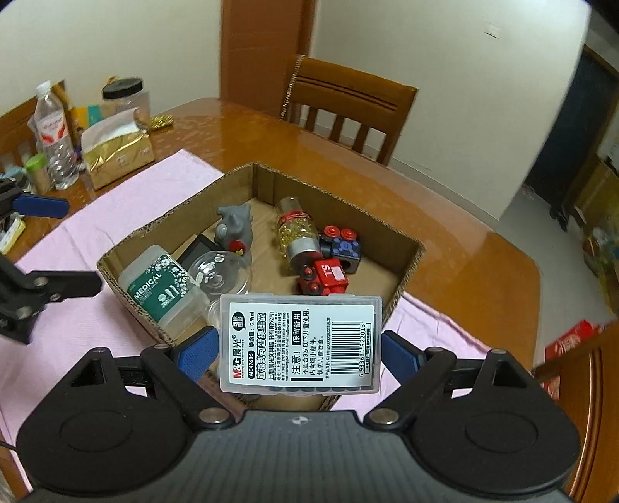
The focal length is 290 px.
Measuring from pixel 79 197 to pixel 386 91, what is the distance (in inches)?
29.55

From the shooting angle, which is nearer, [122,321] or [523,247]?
[122,321]

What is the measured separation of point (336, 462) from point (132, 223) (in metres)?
0.43

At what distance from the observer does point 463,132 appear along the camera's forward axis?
150.4 cm

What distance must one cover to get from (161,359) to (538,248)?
2496mm

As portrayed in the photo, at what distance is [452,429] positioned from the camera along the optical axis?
0.05 metres

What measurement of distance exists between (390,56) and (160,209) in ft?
6.09

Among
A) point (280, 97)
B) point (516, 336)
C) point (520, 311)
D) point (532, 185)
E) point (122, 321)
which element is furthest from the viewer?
point (532, 185)

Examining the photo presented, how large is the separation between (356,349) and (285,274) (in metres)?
0.20

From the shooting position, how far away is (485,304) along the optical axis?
35.1 cm

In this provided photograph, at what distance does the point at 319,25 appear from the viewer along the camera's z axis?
155.9 cm

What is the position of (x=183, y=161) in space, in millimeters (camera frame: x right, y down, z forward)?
(-217, -193, 476)

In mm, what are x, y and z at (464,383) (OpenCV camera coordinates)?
(58, 42, 84)

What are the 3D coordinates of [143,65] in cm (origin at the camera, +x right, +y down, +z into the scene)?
(-71.9, -91.7, 92.9)

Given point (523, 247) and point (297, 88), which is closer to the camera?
point (297, 88)

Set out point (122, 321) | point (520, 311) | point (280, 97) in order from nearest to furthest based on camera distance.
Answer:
point (122, 321) < point (520, 311) < point (280, 97)

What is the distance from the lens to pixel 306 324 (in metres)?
0.13

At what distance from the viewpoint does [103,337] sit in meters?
0.26

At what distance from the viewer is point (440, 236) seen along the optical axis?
42.9 centimetres

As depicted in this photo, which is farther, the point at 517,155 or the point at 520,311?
the point at 517,155

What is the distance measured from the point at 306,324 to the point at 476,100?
74.90 inches

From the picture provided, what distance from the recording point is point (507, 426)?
0.143 ft

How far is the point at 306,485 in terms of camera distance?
37 mm
